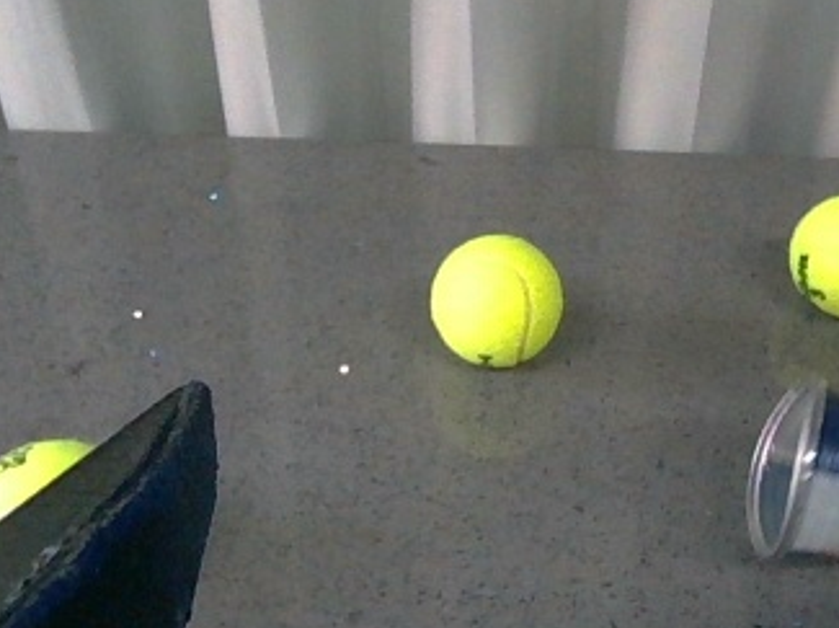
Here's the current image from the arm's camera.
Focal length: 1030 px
how far ahead of the gripper tips is the tennis ball seen at <496, 288> along its axis
(Unit: cm)
=> About 34.1cm, forward only.
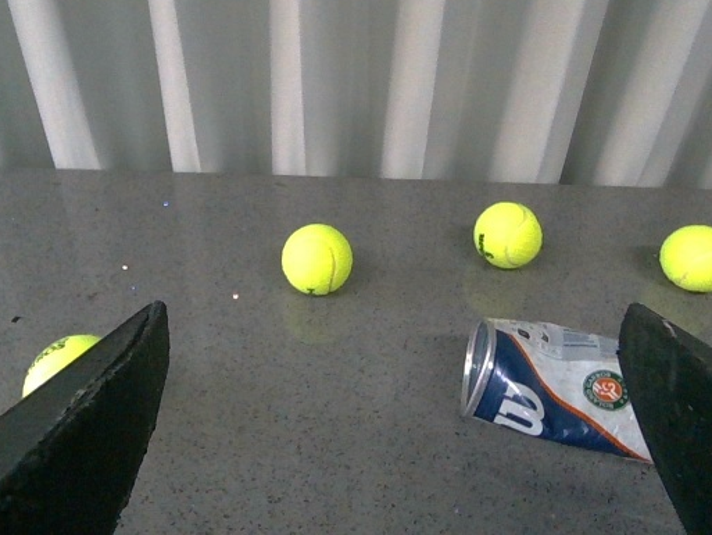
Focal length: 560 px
how far ahead of the gripper tips is the can along its axis
(Unit: cm)
=> About 17.9cm, forward only.
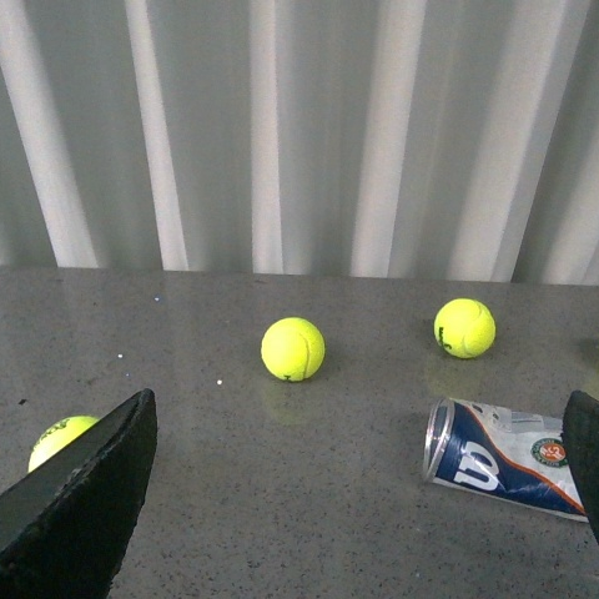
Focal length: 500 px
how far ahead of the gripper tips is the tennis ball seen at <292, 346> along its axis
(Unit: cm)
=> About 34.0cm, forward only.
